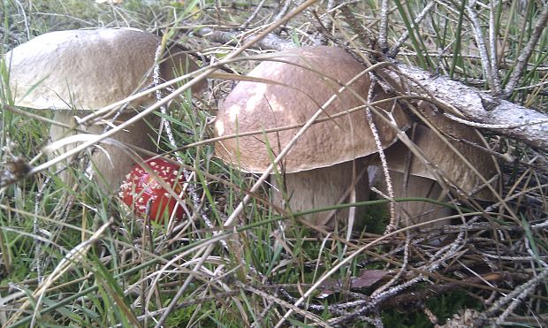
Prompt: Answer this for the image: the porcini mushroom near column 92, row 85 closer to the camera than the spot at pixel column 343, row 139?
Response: no

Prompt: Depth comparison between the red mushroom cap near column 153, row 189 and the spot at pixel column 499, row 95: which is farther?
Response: the red mushroom cap near column 153, row 189

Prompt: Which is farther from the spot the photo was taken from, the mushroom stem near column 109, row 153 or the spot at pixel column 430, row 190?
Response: the mushroom stem near column 109, row 153

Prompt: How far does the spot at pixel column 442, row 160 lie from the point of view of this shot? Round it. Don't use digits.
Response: fourteen inches

